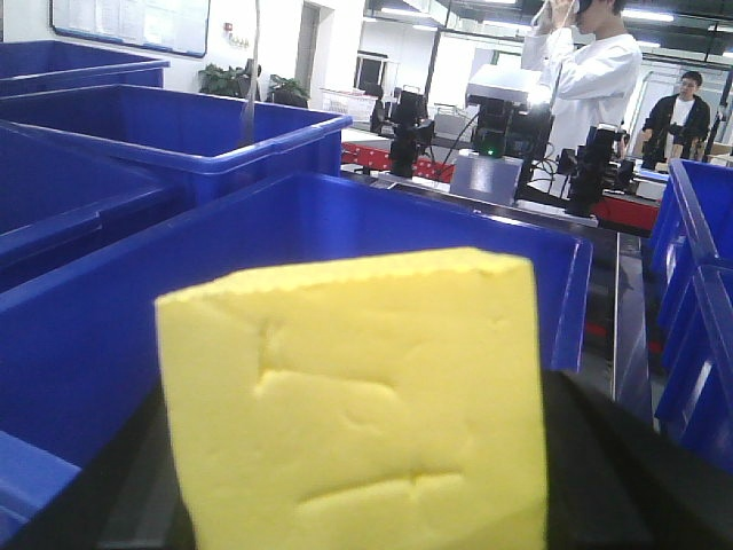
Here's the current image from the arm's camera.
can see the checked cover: Nope
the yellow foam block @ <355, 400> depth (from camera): 7.8 centimetres
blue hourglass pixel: Can't see any blue hourglass
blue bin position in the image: <343, 219>
